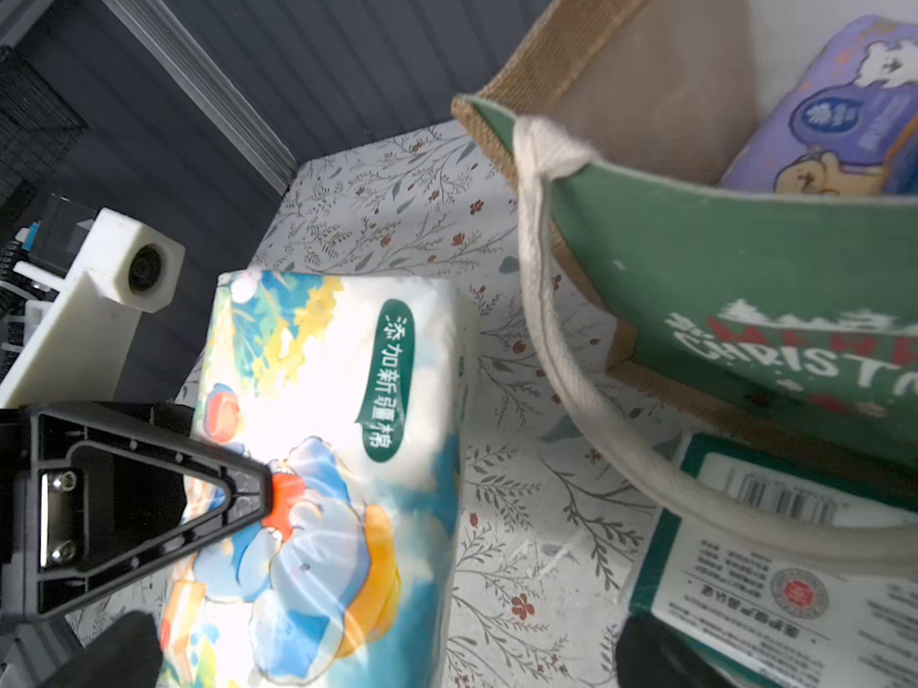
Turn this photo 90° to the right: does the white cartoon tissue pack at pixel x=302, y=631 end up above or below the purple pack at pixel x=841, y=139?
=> above
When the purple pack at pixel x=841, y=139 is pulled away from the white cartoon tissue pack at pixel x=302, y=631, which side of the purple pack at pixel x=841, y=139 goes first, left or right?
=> right
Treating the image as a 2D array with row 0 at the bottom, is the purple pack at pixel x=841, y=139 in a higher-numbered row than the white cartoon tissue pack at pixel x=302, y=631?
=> yes
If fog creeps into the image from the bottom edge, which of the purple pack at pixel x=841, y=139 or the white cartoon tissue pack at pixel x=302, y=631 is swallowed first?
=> the white cartoon tissue pack
